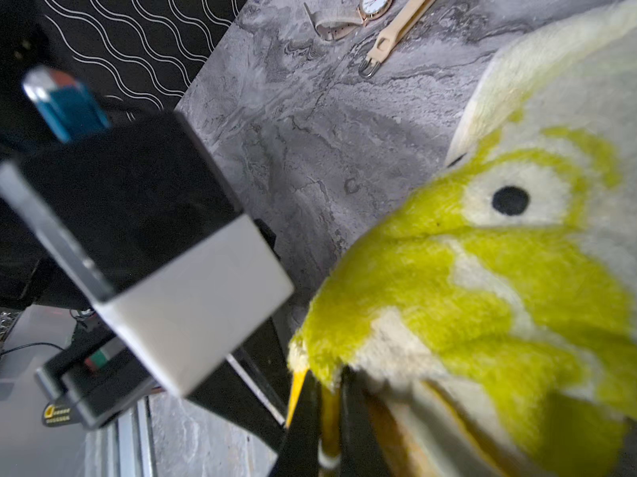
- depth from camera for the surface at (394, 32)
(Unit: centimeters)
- 20.2cm.
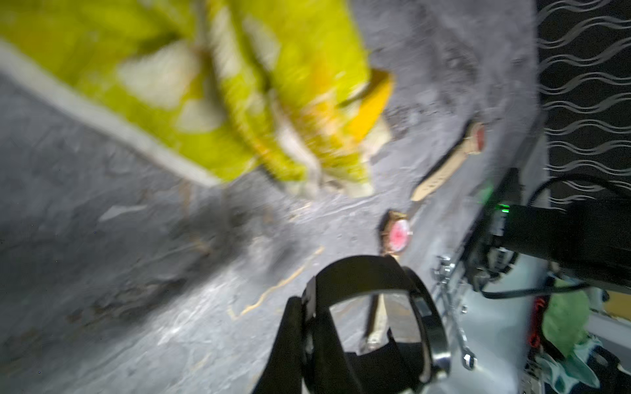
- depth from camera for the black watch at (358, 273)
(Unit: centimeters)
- 8.8cm.
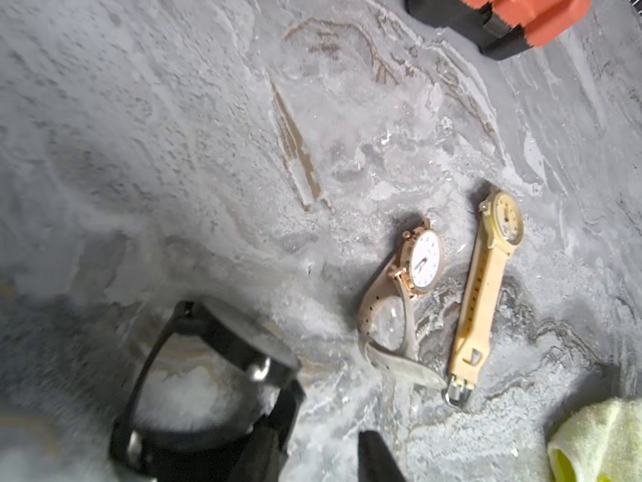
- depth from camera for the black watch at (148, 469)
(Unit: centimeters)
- 10.2cm.
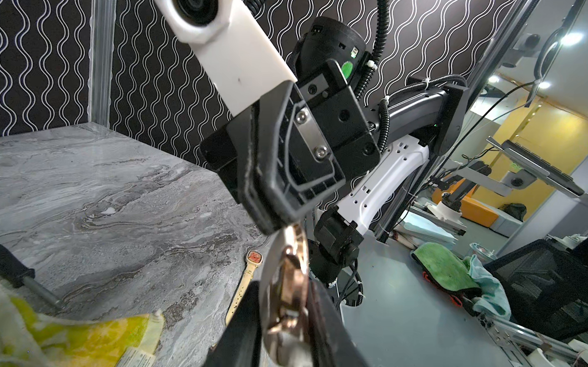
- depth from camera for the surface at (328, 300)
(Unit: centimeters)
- 8.1cm.
